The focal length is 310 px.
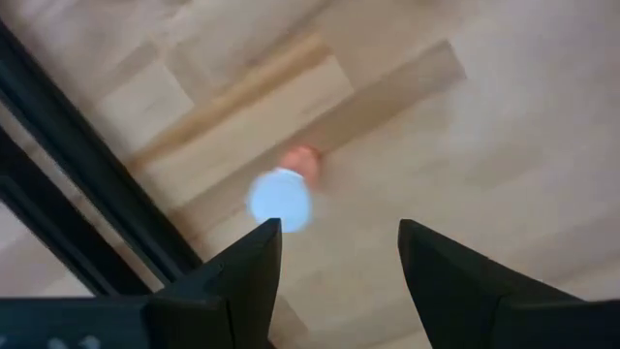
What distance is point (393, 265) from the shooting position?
207mm

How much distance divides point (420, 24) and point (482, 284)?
139 mm

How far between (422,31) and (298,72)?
0.067m

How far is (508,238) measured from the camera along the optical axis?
0.628 ft

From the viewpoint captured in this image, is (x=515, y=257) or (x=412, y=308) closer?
(x=515, y=257)

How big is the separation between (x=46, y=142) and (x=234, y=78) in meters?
0.121

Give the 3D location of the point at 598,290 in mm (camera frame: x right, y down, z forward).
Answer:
(180, 71, 196)

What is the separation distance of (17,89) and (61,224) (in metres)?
0.088

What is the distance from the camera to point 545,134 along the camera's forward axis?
168 millimetres

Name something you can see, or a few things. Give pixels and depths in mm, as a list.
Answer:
- white cap [282, 197]: 132 mm

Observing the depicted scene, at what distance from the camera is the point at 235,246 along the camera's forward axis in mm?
82

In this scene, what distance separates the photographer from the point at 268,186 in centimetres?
13.1

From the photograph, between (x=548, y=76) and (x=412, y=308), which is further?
(x=412, y=308)

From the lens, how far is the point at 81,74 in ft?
0.616

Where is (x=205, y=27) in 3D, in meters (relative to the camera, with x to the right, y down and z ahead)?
(-0.058, -0.082, 0.171)

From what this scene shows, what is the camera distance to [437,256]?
0.078m

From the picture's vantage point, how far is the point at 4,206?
0.219 metres

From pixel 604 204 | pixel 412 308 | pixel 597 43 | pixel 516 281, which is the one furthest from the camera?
pixel 412 308
